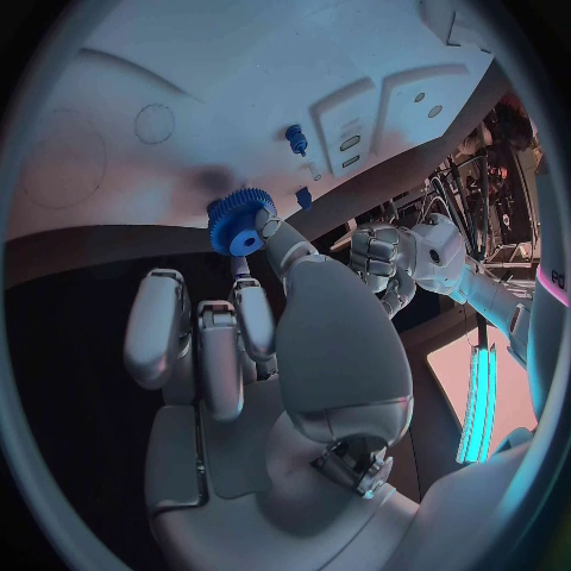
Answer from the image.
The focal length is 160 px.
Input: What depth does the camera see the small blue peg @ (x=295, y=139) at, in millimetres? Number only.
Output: 105
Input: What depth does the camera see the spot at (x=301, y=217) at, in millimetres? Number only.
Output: 332
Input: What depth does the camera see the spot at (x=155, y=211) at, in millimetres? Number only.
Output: 113
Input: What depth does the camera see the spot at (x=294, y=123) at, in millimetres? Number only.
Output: 100
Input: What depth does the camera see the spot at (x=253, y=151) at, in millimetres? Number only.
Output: 114
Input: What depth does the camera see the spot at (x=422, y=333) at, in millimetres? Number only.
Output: 2074
